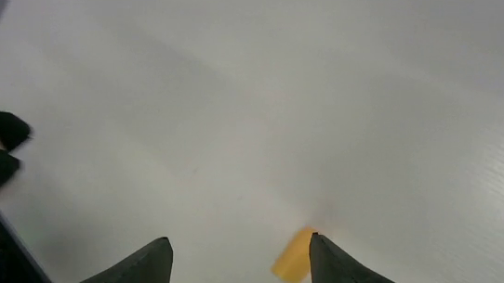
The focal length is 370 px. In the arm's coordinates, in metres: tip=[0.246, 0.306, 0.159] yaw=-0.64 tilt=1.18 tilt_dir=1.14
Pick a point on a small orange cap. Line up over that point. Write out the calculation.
Small orange cap: pixel (292, 255)
Where the gripper would land: (331, 263)
Gap right in the image ≈ -0.021 m
Gap up in the image ≈ 0.005 m
Image right, in the arm's axes = (cos(yaw), sin(yaw)) = (cos(-0.64), sin(-0.64)) = (0.802, -0.597)
Image up, in the arm's axes = (-sin(yaw), cos(yaw)) = (0.597, 0.802)
Move = gap right * image right + gap up * image up = -0.021 * (0.802, -0.597) + 0.005 * (0.597, 0.802) = (-0.014, 0.017) m
Goal = tip + move = (0.246, 0.306) + (-0.014, 0.017) = (0.232, 0.323) m
Length of the move = sqrt((-0.014)^2 + 0.017^2) = 0.022 m
Lined up already (within 0.02 m)? 0.022 >= 0.02, so no
